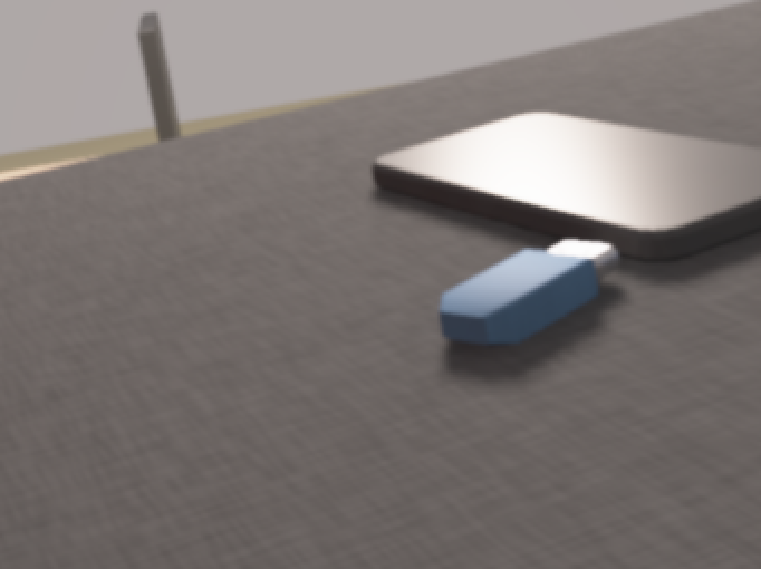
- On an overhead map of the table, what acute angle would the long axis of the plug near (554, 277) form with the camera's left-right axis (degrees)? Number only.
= 48
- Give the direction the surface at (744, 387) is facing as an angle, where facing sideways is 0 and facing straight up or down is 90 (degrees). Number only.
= 90
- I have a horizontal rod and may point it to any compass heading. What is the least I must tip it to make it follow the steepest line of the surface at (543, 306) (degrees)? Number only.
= 90
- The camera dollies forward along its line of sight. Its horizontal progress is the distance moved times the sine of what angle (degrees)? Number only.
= 72
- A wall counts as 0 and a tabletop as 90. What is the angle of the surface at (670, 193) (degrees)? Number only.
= 90
